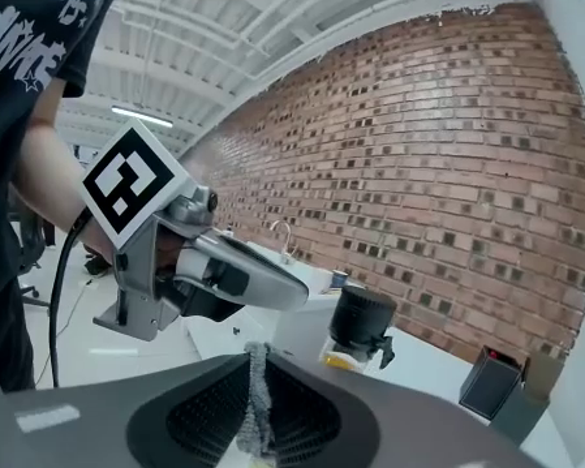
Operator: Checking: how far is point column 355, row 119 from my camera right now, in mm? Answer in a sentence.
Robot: Point column 355, row 119 is at a depth of 1024 mm.
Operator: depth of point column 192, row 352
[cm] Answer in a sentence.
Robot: From the lens, point column 192, row 352 is about 94.3 cm away.
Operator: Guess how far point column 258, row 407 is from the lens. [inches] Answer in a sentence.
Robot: The z-distance from the camera to point column 258, row 407 is 3.2 in.
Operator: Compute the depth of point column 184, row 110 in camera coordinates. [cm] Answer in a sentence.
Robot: The depth of point column 184, row 110 is 317.0 cm.
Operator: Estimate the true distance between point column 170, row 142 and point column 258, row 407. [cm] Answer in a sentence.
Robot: The straight-line distance between point column 170, row 142 and point column 258, row 407 is 570.8 cm.
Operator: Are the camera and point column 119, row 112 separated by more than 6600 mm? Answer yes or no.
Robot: No
